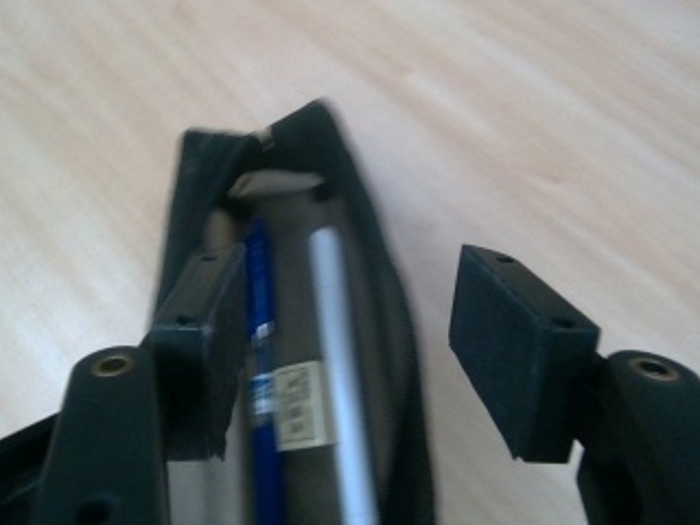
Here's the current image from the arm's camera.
Q1. Tell me which of point column 370, row 335 and point column 416, row 138 is more distant from the lens. Tell me briefly.
A1. Point column 416, row 138 lies farther out.

Q2. Estimate the real-world distance between point column 55, row 270 and point column 370, row 335. [cm] Tell me briefly.
A2. 16.0 cm

Q3. Distance of point column 484, row 502 from the lens (cm)? Tell me briefly.
A3. That's 19.0 cm.

Q4. How much extra depth does point column 561, row 289 have over point column 401, row 342 (cm)? Tell me briefly.
A4. My estimate is 8.0 cm.

Q5. How much distance separates the camera from point column 55, row 270 (cm)? Tell me briefly.
A5. I'd say 22.5 cm.

Q6. Give the depth of point column 556, row 493 relative to the camera. [cm] Tell me briefly.
A6. Looks like 19.1 cm.

Q7. Roughly how far is point column 416, row 138 from point column 401, row 342 in the actual scene (cm)? Tell me briefly.
A7. Close to 14.1 cm.

